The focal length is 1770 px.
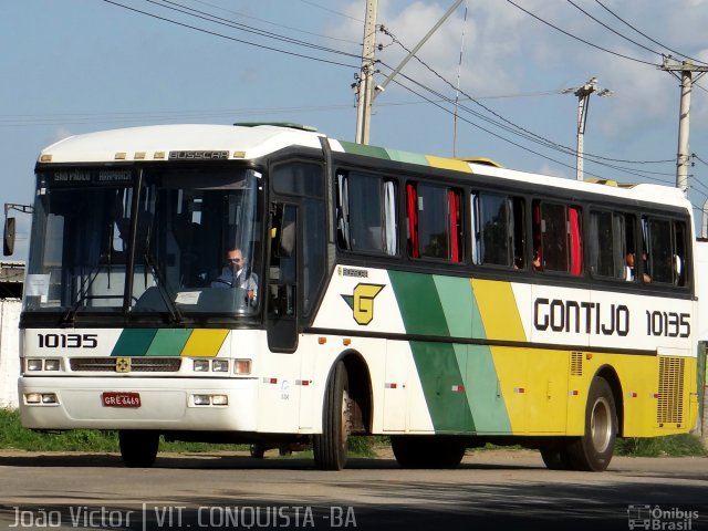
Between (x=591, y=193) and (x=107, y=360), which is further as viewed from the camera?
(x=591, y=193)

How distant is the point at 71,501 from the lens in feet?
41.4

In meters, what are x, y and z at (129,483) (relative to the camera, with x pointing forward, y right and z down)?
(14.87, -1.88, 1.83)

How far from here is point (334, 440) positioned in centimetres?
1788

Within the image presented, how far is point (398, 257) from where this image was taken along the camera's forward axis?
19.1 m

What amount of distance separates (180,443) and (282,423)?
8.44 m

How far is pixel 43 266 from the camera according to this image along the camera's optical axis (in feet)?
57.8

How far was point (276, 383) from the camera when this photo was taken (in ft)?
56.6

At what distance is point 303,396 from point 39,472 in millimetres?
2727

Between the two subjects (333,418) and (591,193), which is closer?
(333,418)

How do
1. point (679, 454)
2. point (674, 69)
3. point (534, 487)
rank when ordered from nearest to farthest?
1. point (534, 487)
2. point (679, 454)
3. point (674, 69)

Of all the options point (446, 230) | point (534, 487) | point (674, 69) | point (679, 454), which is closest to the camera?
point (534, 487)

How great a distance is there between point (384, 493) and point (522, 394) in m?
6.86

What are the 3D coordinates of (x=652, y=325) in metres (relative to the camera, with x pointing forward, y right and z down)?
(23.38, 3.93, 0.79)

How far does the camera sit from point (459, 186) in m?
20.5

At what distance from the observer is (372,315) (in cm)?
1859

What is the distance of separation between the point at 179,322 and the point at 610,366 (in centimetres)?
754

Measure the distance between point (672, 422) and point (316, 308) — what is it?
7987mm

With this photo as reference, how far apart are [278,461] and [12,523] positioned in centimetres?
1159

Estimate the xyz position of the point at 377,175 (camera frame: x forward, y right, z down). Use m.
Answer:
(19.05, 0.26, -0.97)

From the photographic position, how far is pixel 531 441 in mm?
22141

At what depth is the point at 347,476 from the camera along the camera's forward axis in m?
17.2

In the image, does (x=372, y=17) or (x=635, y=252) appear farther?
(x=372, y=17)
